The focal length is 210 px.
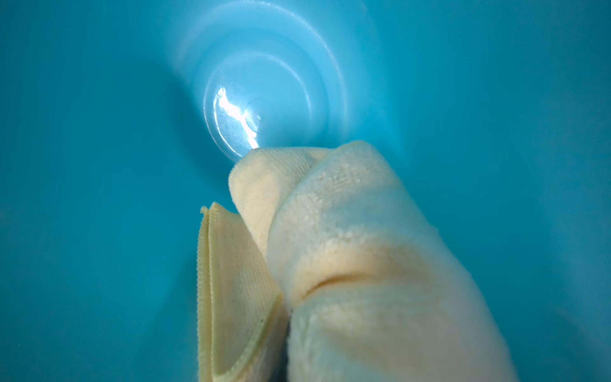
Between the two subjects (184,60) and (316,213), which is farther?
(184,60)

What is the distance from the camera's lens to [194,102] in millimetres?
178

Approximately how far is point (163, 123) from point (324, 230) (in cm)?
16.2

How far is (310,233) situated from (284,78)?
14.9 cm

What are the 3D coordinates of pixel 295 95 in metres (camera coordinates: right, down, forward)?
(-0.010, -0.078, 0.188)

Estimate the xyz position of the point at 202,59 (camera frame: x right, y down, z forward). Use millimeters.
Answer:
(-83, -97, 170)

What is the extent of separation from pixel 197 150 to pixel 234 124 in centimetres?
3.7

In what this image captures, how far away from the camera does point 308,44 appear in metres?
0.18

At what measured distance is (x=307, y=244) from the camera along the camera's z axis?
76 millimetres

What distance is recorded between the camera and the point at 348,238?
0.236ft

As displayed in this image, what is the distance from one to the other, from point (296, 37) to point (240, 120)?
0.259ft

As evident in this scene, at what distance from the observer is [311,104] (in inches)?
7.54

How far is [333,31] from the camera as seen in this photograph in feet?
0.54

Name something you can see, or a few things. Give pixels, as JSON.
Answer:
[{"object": "cloth", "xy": [347, 265]}]

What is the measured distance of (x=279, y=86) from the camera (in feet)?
0.60

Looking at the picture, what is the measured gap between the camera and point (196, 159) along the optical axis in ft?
0.59

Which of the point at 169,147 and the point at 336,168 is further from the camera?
the point at 169,147

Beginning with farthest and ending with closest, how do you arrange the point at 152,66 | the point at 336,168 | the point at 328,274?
1. the point at 152,66
2. the point at 336,168
3. the point at 328,274
